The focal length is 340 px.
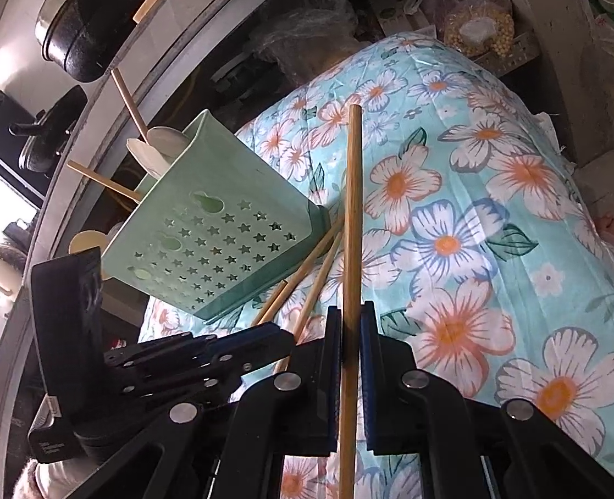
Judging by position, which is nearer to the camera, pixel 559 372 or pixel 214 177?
pixel 559 372

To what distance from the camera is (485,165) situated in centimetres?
20.0

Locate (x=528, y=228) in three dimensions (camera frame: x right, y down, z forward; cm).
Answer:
(12.1, -1.0, 15.7)

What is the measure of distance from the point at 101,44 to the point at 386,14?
24.53 inches

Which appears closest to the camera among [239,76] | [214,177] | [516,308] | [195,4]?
[516,308]

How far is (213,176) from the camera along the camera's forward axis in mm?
224

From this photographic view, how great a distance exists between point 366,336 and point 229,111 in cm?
92.5

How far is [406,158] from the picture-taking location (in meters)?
0.247

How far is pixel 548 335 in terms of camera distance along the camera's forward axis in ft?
0.424

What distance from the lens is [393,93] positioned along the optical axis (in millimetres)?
313

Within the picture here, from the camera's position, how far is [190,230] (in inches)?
10.32

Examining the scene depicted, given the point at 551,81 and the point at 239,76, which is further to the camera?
the point at 239,76

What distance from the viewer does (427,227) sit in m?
0.211

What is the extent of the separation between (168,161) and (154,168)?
1.3 centimetres

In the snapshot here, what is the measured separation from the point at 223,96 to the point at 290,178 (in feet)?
2.154

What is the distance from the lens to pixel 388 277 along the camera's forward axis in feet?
0.718

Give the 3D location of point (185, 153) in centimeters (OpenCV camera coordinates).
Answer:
(-8.1, -6.2, 20.7)

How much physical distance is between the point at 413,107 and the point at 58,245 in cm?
92.1

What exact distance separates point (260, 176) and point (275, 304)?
106 millimetres

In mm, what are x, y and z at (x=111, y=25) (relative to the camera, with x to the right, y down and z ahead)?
(-419, -444, 493)

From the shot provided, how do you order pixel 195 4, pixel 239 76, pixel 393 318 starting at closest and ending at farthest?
pixel 393 318, pixel 195 4, pixel 239 76

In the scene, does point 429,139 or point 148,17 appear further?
point 148,17

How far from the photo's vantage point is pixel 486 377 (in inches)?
5.62
